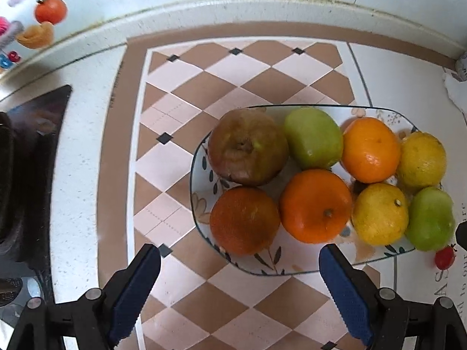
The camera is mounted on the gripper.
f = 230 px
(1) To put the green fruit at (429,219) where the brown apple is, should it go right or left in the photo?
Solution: left
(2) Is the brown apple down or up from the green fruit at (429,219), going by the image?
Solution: up
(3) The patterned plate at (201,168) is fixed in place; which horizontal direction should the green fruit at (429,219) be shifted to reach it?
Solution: left
